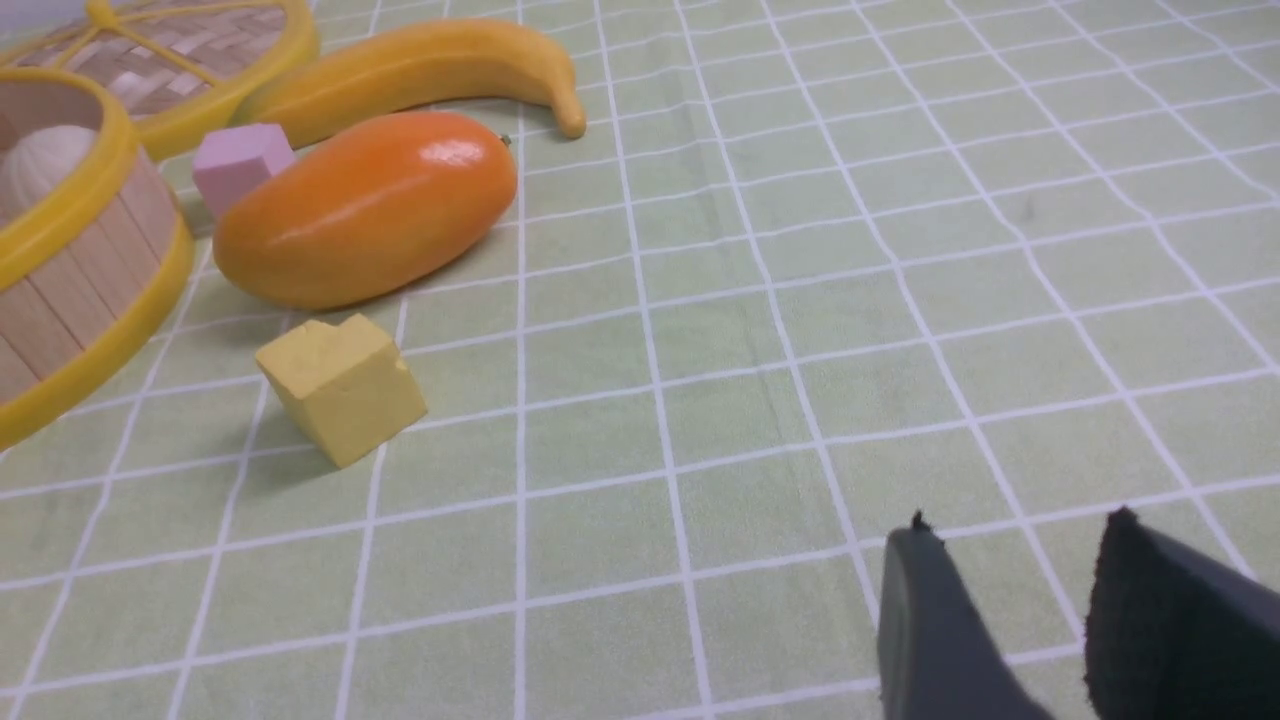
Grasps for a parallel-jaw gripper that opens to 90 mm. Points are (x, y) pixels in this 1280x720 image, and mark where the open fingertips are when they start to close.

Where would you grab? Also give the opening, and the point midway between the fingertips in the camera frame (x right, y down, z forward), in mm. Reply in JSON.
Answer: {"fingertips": [[272, 452], [426, 359]], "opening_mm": 60, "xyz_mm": [-107, 10, 316]}

